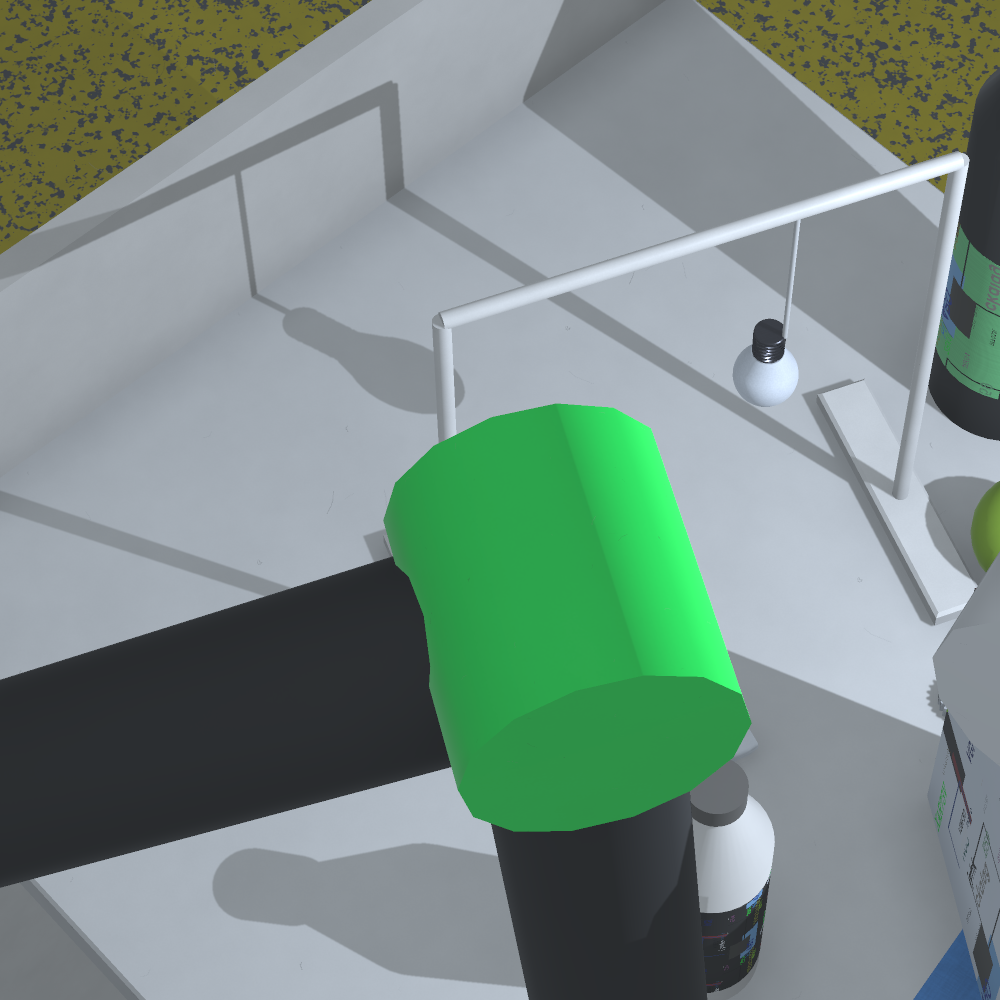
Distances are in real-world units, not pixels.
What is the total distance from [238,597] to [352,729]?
85.1 centimetres

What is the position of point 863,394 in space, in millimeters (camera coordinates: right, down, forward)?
(208, -60, 1727)

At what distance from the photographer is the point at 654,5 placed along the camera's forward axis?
190.2 centimetres

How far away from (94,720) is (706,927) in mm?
643

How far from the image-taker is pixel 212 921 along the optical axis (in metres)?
1.567

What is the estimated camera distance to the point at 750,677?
5.386 feet

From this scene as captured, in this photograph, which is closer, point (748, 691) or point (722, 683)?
point (722, 683)

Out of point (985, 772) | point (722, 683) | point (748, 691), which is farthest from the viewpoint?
point (748, 691)

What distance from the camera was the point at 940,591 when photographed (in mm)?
1656

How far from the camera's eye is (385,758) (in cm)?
83.4

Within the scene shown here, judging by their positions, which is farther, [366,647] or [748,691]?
[748,691]

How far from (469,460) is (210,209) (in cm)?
91.1

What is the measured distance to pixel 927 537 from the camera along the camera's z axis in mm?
1675

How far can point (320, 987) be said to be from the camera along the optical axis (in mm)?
1547

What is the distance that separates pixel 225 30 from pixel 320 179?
1.248 metres

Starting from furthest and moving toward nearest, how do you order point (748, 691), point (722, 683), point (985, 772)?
point (748, 691)
point (985, 772)
point (722, 683)

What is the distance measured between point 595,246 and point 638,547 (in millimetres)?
1021

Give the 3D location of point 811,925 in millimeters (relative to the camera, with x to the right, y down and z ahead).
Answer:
(161, 220, 1562)

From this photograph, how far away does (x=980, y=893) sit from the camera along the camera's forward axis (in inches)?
59.19

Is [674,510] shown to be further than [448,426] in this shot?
No

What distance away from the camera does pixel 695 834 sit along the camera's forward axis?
4.643ft

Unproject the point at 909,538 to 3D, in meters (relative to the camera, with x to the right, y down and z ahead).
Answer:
(0.227, 0.021, 1.674)

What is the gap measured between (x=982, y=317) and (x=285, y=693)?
879mm
